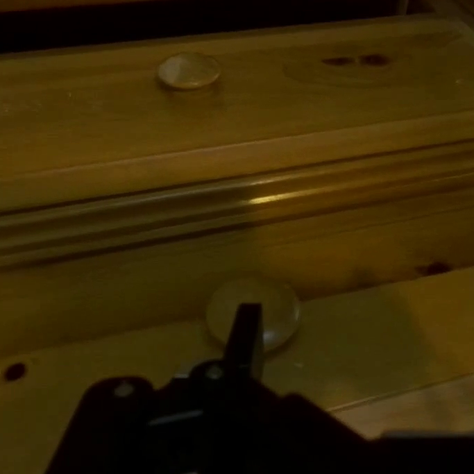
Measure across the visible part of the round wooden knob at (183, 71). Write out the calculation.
Physical span ≈ 4.5 cm
Edges: (157, 71), (220, 71)
Span in pixels = 220 − 157 = 63 px
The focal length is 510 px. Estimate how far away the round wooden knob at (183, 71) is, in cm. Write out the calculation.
Depth = focal length × physical span / span in pixels = 510 × 4.5 / 63 = 36.4 cm
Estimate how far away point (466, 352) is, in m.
0.248
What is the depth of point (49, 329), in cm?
25.0
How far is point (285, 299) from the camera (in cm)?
25.2
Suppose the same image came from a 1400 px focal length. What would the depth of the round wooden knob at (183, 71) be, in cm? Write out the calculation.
Depth = focal length × physical span / span in pixels = 1400 × 4.5 / 63 = 100.0 cm
